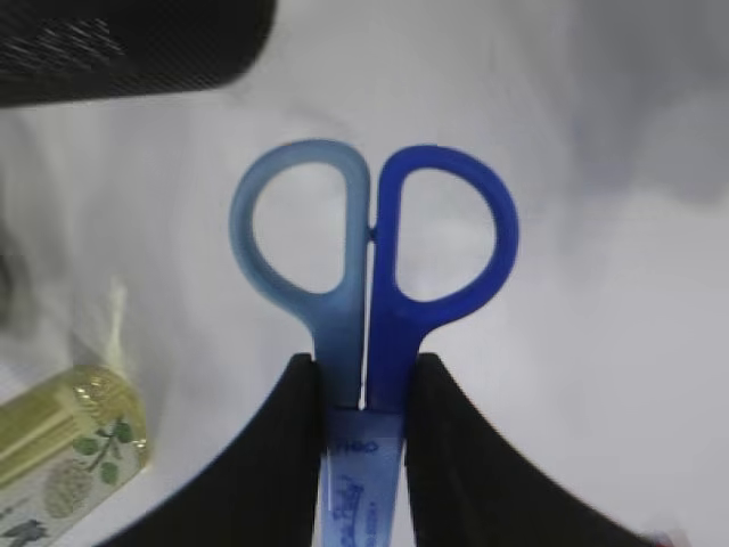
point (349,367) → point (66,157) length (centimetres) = 21.8
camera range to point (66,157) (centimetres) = 26.5
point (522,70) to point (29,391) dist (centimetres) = 29.2
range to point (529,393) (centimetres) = 19.4
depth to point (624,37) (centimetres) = 14.7
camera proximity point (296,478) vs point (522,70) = point (296,478)
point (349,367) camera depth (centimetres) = 10.9
